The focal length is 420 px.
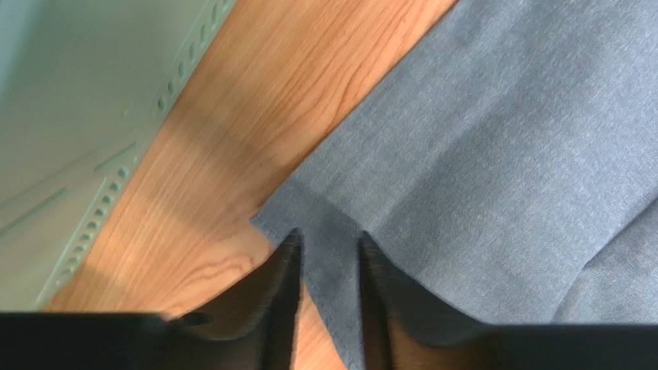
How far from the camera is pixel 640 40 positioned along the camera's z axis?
0.414 ft

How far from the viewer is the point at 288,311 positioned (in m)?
0.102

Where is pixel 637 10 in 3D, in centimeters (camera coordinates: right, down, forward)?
(9.1, -5.2, 12.4)

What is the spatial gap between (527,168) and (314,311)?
100 millimetres

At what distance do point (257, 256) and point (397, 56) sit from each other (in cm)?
9.2

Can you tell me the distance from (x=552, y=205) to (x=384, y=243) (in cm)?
6.1

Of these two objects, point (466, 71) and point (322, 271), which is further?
point (322, 271)

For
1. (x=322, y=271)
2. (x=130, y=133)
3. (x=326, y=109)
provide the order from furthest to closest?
(x=322, y=271) > (x=326, y=109) > (x=130, y=133)

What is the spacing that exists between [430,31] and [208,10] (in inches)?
2.61

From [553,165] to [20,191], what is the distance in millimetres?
148

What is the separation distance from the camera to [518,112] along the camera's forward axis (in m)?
0.137

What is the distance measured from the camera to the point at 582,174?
142 millimetres

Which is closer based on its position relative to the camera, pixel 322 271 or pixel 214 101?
pixel 214 101

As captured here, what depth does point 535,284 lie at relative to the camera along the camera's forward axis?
0.160 meters

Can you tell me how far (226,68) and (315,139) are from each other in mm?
37

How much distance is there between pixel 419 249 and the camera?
0.159 meters

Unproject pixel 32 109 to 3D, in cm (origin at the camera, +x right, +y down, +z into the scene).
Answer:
(-4.6, -1.2, 6.5)

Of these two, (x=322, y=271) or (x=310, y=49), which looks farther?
(x=322, y=271)

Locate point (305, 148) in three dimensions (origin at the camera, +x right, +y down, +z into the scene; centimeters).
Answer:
(-0.8, -1.3, 14.8)

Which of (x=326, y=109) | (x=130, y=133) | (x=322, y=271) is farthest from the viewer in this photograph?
(x=322, y=271)

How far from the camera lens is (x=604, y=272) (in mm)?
155

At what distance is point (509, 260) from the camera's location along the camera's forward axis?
0.157m

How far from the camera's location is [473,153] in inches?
5.65
